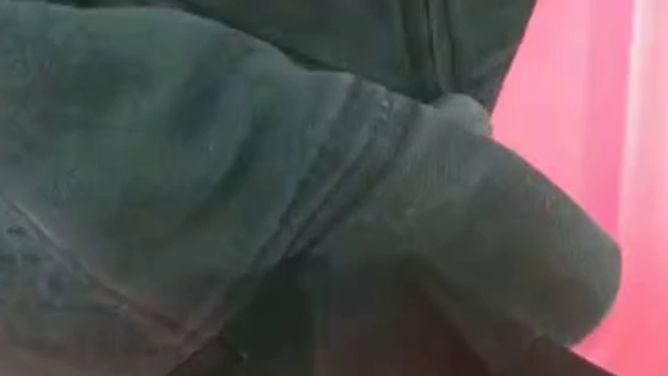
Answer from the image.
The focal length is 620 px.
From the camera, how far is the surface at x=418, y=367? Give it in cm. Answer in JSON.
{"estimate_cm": 9.7}
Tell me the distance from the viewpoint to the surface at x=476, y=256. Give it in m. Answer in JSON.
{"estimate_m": 0.103}
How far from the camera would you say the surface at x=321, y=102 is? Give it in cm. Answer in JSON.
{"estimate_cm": 10.0}
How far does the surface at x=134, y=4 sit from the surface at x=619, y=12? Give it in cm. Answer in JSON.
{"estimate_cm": 12.2}
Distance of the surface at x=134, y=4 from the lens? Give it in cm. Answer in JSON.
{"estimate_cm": 12.3}
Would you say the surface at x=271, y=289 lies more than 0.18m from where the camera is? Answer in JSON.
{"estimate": false}
